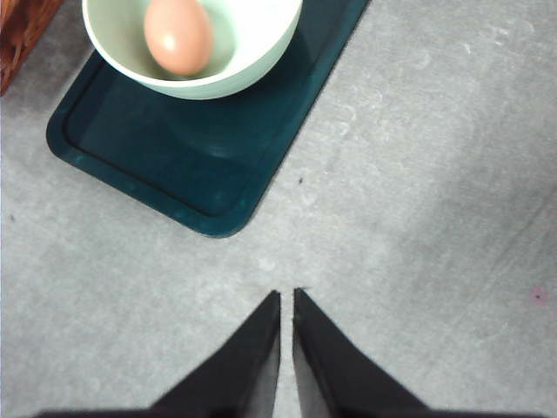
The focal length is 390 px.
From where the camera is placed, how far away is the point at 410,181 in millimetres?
254

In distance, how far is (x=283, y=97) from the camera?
271 millimetres

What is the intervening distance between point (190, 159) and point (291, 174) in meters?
0.070

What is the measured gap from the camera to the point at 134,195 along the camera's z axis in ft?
0.869

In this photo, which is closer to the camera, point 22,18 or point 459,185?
point 459,185

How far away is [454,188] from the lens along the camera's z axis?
0.822ft

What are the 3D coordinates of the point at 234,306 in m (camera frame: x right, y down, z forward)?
(-0.033, 0.062, 0.250)

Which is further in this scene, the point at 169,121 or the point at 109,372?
the point at 169,121

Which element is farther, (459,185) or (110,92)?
(110,92)

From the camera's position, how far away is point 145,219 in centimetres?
26.7

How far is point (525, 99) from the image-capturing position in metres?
0.257

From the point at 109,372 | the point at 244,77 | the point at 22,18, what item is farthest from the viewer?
the point at 22,18

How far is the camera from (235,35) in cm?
28.0

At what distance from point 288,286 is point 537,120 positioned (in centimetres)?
19.2

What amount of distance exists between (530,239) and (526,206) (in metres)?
0.020

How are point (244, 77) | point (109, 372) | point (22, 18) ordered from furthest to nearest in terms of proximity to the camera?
point (22, 18) → point (109, 372) → point (244, 77)

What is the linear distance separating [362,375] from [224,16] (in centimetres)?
27.4

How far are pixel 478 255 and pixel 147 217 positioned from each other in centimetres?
21.4

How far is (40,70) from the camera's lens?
298mm

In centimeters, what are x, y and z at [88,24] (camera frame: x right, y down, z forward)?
(-11.2, -10.3, 22.3)

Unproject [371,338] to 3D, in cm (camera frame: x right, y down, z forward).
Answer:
(5.1, 7.9, 23.8)

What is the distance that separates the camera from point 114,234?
267mm

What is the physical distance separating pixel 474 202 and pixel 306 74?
5.46 inches
